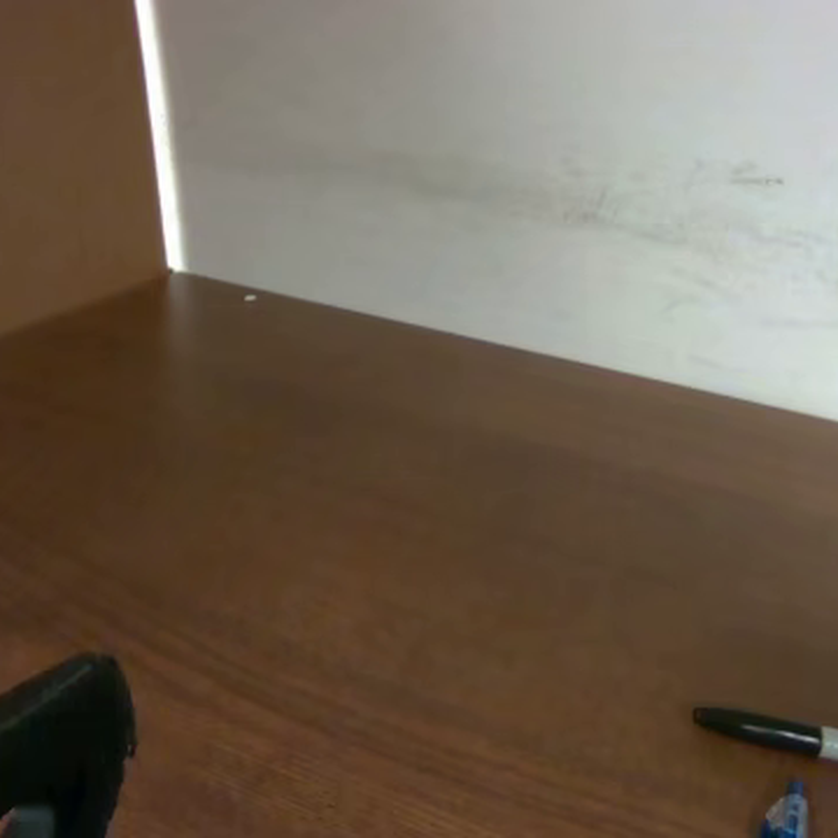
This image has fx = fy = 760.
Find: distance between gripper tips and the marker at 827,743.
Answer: ~26.7 cm
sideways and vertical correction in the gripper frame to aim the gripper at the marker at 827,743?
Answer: right: 13.1 cm / down: 18.1 cm
